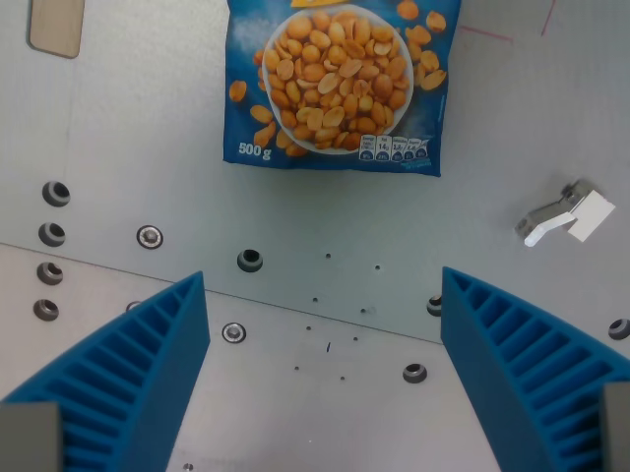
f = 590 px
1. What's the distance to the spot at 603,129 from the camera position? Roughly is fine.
Depth: 32 centimeters.
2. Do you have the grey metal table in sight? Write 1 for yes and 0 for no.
1
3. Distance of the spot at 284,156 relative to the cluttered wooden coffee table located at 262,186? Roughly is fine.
No cluttered wooden coffee table in view, so I can't say.
